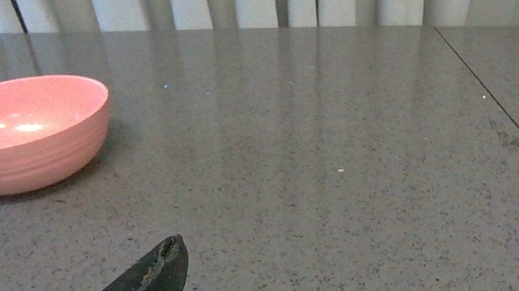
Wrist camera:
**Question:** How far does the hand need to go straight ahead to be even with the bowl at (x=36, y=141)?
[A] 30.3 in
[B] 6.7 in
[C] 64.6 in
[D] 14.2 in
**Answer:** [B] 6.7 in

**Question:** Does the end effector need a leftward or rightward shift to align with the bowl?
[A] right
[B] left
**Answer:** [B] left

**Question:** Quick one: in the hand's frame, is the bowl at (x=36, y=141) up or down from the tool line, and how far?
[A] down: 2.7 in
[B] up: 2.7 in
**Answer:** [A] down: 2.7 in

